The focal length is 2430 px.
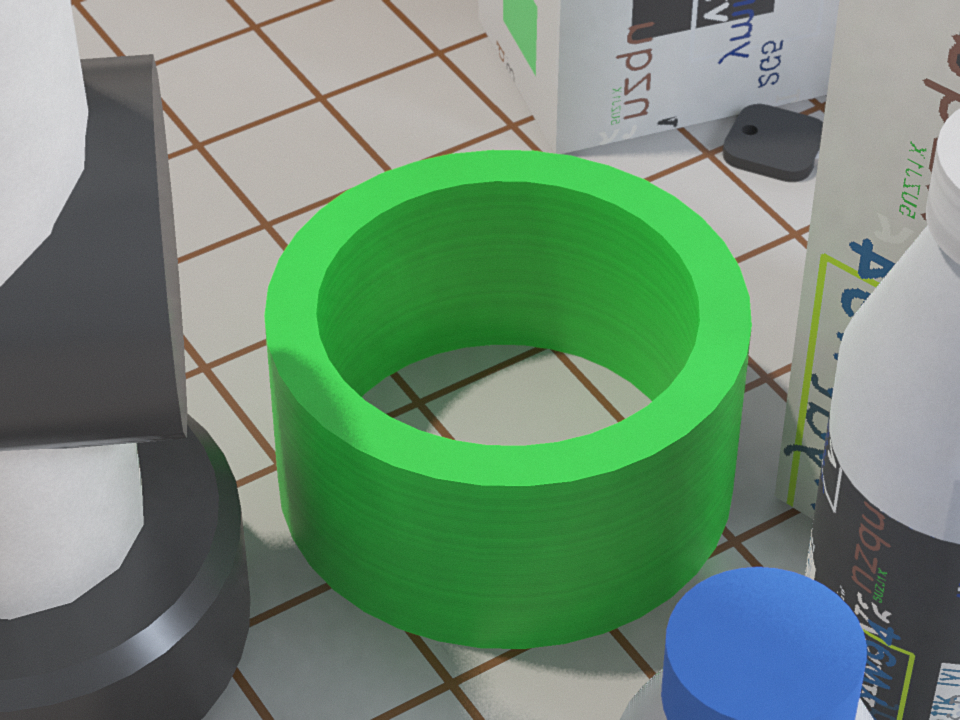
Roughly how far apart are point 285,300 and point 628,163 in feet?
0.437

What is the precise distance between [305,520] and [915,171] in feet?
0.466

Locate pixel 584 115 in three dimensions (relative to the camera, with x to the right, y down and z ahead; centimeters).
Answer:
(2.5, -5.9, 58.1)

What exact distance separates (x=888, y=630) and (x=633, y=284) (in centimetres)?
13.0

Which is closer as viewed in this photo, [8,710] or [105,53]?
[8,710]

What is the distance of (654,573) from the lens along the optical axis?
1.573ft

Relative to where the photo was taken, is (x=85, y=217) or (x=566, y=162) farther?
(x=566, y=162)

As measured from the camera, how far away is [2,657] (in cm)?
43.5

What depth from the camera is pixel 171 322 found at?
1.294 ft

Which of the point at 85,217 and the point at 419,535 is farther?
the point at 419,535

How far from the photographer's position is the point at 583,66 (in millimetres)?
571

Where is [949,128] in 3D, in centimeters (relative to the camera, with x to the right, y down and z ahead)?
(7.0, -3.5, 36.2)

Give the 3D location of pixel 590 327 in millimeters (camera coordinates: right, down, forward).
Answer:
(24, -7, 531)

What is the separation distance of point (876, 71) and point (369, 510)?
0.127 m

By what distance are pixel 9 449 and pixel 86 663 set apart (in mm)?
47

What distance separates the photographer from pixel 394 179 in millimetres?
508

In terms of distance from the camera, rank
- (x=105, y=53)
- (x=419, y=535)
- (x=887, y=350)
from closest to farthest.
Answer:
(x=887, y=350) → (x=419, y=535) → (x=105, y=53)

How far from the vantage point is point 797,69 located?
1.950 feet

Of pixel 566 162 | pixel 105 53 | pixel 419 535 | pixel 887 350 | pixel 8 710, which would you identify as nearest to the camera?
pixel 887 350

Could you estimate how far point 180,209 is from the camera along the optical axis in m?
0.574

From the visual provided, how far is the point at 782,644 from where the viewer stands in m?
0.363

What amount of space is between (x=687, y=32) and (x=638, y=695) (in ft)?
0.754

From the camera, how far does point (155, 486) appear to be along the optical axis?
1.522ft
